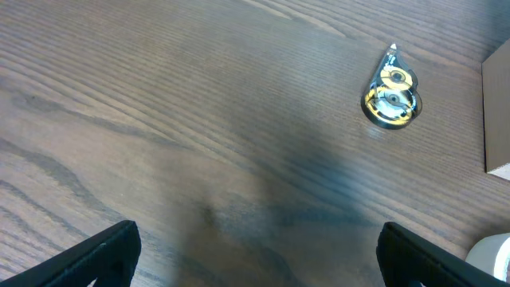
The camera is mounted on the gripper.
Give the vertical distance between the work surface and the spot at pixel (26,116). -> ~0.0cm
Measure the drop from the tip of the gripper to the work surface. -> ~8.1cm
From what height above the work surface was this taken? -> ~18.0cm
